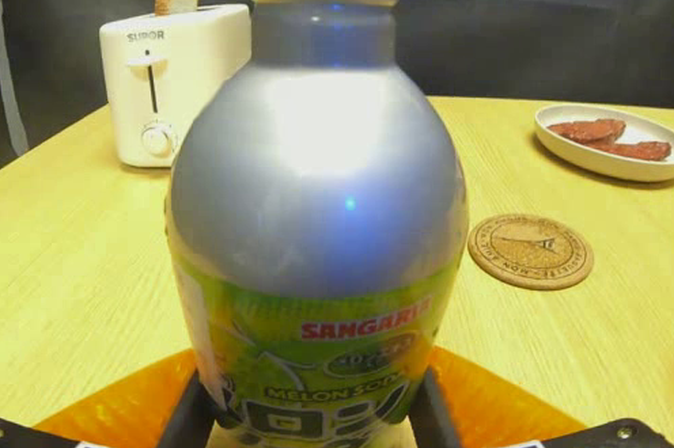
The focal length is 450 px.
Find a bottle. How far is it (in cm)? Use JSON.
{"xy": [317, 178], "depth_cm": 7.2}
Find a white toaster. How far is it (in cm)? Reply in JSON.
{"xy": [177, 52], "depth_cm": 34.9}
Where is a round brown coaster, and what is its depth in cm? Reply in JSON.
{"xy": [527, 249], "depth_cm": 27.5}
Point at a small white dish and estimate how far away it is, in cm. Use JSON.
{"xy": [624, 167], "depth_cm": 35.0}
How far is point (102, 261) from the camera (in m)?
0.28
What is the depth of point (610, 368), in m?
0.18
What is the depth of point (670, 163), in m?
0.33
